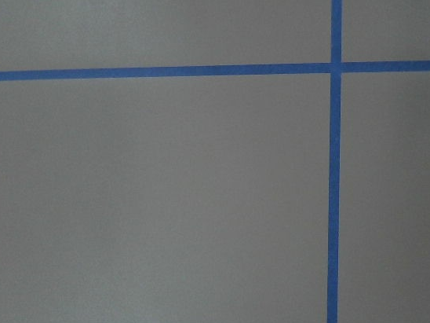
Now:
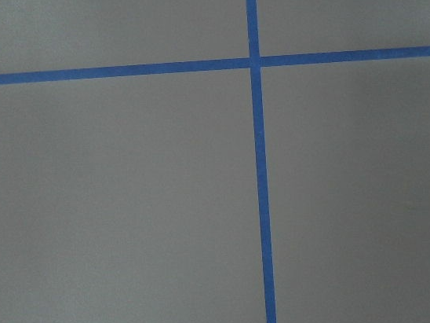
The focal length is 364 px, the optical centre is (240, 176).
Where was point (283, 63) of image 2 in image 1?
[365, 69]
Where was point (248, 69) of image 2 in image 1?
[328, 74]
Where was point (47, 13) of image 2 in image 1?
[138, 12]
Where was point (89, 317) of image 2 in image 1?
[153, 305]
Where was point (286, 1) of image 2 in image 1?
[373, 7]
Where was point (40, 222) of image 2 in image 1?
[116, 210]
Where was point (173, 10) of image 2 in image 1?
[257, 13]
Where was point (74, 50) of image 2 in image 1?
[161, 49]
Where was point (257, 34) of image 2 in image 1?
[341, 39]
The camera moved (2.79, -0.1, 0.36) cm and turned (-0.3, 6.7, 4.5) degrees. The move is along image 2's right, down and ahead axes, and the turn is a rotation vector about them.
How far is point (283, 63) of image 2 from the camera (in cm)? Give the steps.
In image 1: (365, 69)
Lens distortion: small
With the camera's turn undone = (365, 69) rotated by (0.3, -6.7, -4.5) degrees = (311, 63)
Shift in x = 311 − 283 = 28 px
Pixels from centre = 311 − 240 = 71 px
Depth = (focal length × move right − pixels from centre × move ahead) / shift = (364 × 2.79 − 71 × 0.36) / 28 = (1015.56 − 25.56) / 28 = 990 / 28 = 35.4 cm
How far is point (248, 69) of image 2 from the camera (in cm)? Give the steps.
In image 1: (328, 74)
Lens distortion: small
With the camera's turn undone = (328, 74) rotated by (0.3, -6.7, -4.5) degrees = (276, 69)
Shift in x = 276 − 248 = 28 px
Pixels from centre = 276 − 240 = 36 px
Depth = (focal length × move right − pixels from centre × move ahead) / shift = (364 × 2.79 − 36 × 0.36) / 28 = (1015.56 − 12.96) / 28 = 1002.6 / 28 = 35.8 cm
